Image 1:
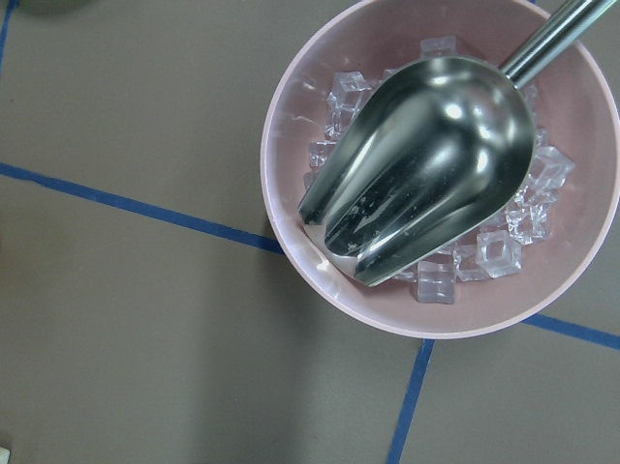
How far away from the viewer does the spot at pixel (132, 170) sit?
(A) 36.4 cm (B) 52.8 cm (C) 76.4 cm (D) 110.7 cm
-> A
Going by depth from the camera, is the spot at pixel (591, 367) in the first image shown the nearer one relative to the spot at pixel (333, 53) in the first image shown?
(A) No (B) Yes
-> A
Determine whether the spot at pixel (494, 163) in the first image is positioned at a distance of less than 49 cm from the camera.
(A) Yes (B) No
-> A
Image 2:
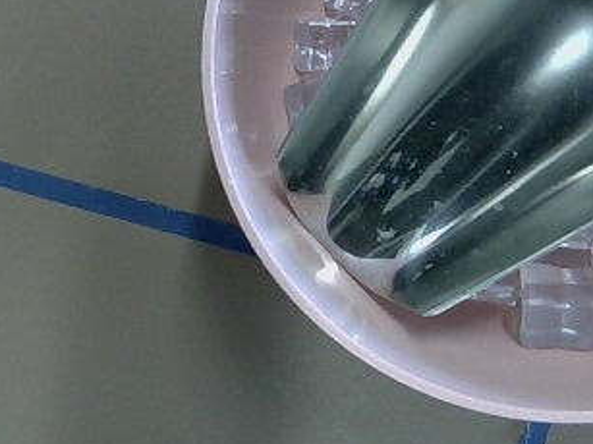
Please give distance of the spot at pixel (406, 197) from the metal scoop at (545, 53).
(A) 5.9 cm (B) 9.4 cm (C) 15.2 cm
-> A
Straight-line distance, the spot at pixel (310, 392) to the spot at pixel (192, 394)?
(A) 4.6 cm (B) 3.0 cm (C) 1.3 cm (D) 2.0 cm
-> A
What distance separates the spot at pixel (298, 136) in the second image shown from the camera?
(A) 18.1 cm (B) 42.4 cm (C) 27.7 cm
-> C
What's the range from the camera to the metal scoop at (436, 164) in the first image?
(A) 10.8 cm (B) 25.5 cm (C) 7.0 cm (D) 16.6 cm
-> B
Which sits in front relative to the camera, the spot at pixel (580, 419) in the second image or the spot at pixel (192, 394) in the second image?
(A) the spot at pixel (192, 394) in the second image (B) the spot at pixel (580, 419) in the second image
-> B
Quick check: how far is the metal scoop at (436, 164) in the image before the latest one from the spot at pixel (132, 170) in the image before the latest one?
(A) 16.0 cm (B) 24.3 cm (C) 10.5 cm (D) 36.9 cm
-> B
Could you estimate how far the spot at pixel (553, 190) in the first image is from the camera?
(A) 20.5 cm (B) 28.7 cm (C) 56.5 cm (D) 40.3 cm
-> B
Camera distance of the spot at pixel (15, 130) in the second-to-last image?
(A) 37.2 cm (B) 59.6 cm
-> A
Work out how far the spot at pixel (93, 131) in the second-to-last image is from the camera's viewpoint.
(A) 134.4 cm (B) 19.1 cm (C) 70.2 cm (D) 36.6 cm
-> D
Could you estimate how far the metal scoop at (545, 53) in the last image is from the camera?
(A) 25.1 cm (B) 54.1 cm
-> A
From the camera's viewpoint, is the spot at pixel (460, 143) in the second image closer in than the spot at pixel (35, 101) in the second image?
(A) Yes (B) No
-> A
